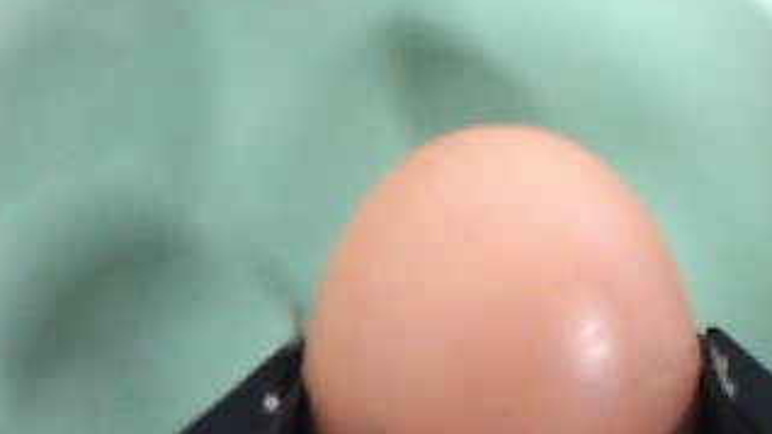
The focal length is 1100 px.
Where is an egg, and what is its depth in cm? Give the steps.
Position in the image: (501, 338)
Edges: (311, 407), (695, 407)
Size in pixels = 695 - 311 = 384 px
Real size ~ 3.7 cm
Depth = focal length * real size / size in pixels = 1100 * 3.7 / 384 = 10.6 cm
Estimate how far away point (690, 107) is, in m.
0.152
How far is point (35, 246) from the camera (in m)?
0.146
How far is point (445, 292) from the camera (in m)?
0.101
